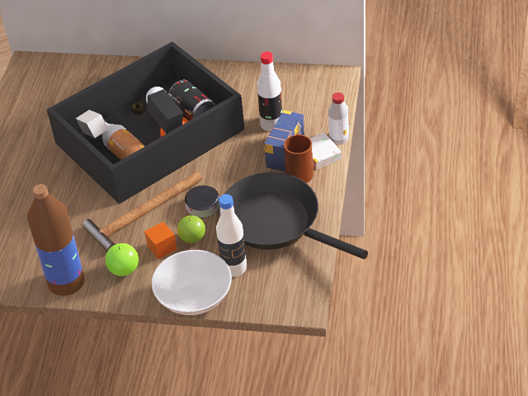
Using depth, how far is the cube at pixel 160,240 from the bottle at pixel 338,120? (Unit: feet)
=> 1.8
What is the distance between the camera and the block at pixel 164,110? (Unit: feet)
=> 9.6
Give me the depth of the cube at pixel 160,240. (Unit: feet)
=> 9.1
Work out how far the bottle at pixel 338,120 is from the camera's viewpoint. (Unit: feet)
=> 9.7
Along the viewing direction, how far away is pixel 492,313? (Unit: feet)
=> 11.5
